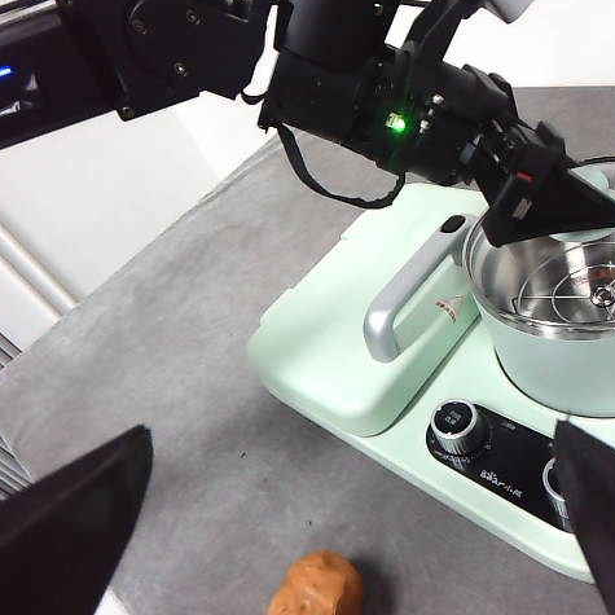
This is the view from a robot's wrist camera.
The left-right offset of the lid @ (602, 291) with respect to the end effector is 6.4 in to the right.
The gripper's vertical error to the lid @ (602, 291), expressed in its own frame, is 2.4 in down.
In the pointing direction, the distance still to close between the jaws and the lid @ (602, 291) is 10.1 in.
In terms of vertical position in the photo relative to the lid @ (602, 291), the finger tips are further down.
